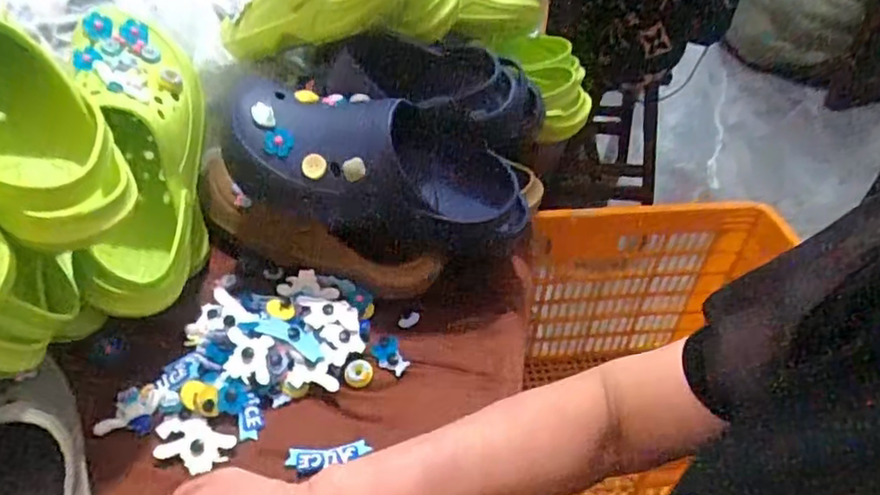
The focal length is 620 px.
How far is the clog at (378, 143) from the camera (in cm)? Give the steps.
Edge pixels: (223, 138), (519, 185)
True size ≈ 27.3 cm
Size in pixels = sqrt((519 - 223)^2 + (185 - 138)^2) = 300 px
Depth = focal length * true size / size in pixels = 620 * 27.3 / 300 = 56.4 cm
